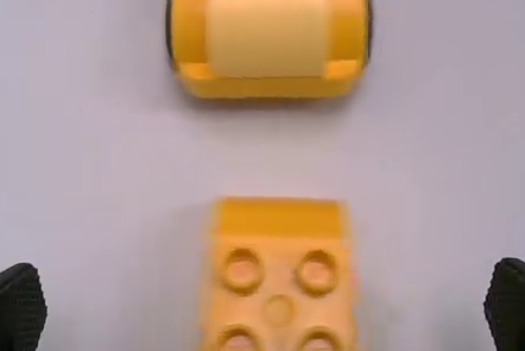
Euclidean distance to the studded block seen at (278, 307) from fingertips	0.4 centimeters
